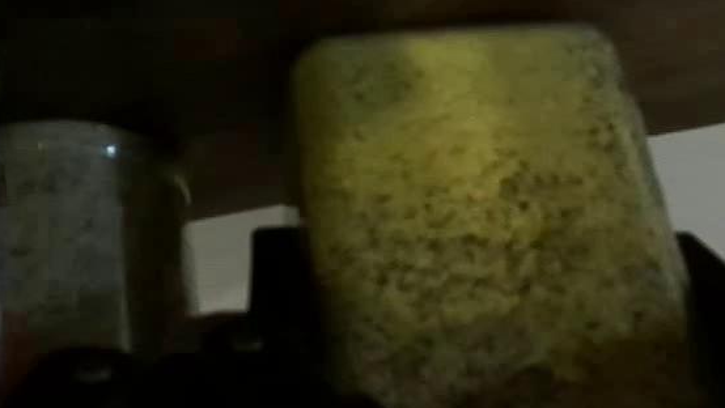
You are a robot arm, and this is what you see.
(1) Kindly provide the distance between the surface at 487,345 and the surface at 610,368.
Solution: 18 mm.
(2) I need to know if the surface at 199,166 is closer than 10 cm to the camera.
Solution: Nope.
